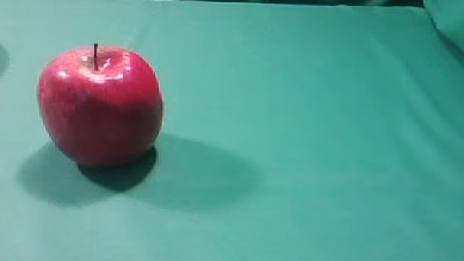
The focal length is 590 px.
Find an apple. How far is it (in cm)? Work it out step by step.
Pixel: (99, 105)
Opposite edges: (87, 47), (115, 164)
Size in the image = √((115 - 87)² + (164 - 47)²) = 120 px
Actual size ≈ 7.4 cm
Distance from the camera = focal length · actual size / size in the image = 590 · 7.4 / 120 = 36.4 cm
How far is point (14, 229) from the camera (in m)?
0.35
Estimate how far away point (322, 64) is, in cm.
55.0
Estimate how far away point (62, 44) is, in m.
0.56
